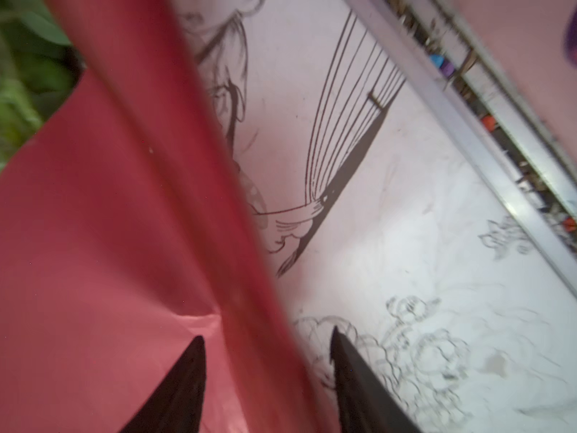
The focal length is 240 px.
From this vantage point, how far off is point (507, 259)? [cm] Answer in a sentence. Relative to the camera, point (507, 259) sits at a depth of 12.6 cm.
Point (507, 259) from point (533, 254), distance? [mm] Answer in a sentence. The vector from point (507, 259) to point (533, 254) has a length of 11 mm.
